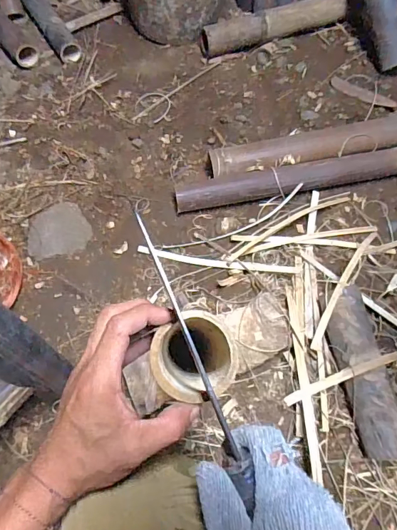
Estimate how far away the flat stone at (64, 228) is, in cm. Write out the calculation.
Edges: (27, 232), (92, 232)
Real span ≈ 13.9 cm
Apparent span = 92 - 27 = 65 px
Focal length ≈ 410 px
Distance = focal length × real span / apparent span = 410 × 13.9 / 65 = 87.7 cm
